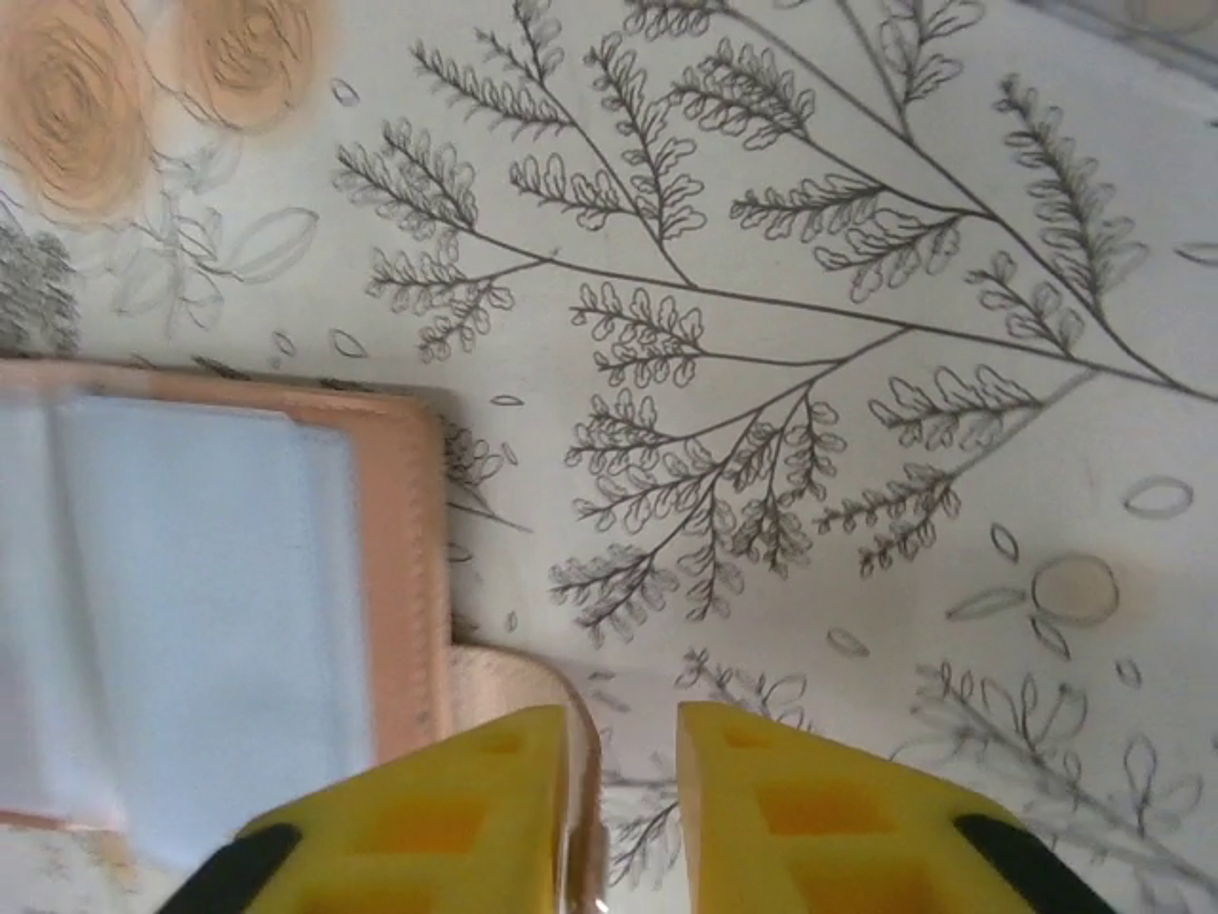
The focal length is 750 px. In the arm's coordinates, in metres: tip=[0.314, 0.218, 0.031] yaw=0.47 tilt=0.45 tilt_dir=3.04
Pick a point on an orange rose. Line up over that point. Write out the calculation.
Orange rose: at (248, 61)
Where the gripper would land: (669, 673)
Gap right in the picture: about -0.066 m
Gap up in the picture: about 0.092 m
Picture right, in the arm's axes = (cos(yaw), sin(yaw)) = (cos(0.47), sin(0.47)) = (0.892, 0.453)
Picture up, in the arm's axes = (-sin(yaw), cos(yaw)) = (-0.453, 0.892)
Move = gap right * picture right + gap up * picture up = -0.066 * (0.892, 0.453) + 0.092 * (-0.453, 0.892) = (-0.101, 0.052) m
Target = tip + move = (0.314, 0.218) + (-0.101, 0.052) = (0.213, 0.270) m
Length of the move = sqrt((-0.101)^2 + 0.052^2) = 0.114 m
Lined up already (within 0.02 m)? 0.114 >= 0.02, so no
